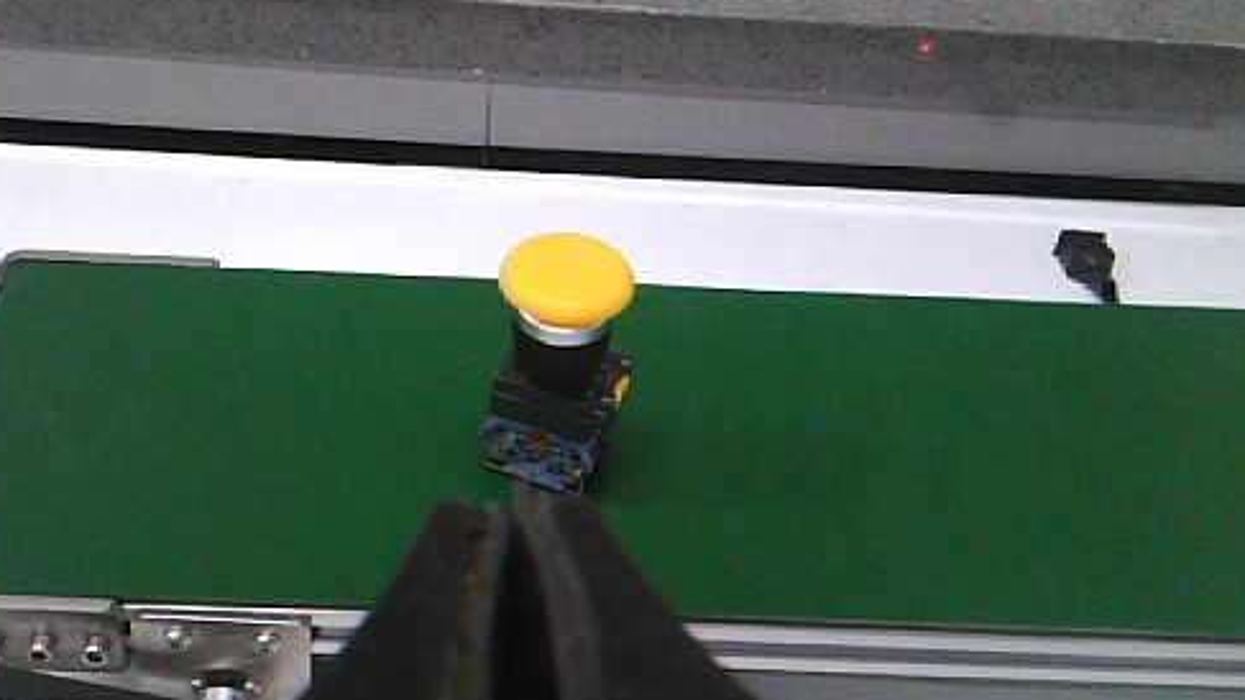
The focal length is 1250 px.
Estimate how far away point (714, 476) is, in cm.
39.4
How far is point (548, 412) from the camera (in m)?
0.366
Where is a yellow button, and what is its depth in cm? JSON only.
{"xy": [568, 279], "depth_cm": 34.4}
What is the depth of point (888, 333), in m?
0.455
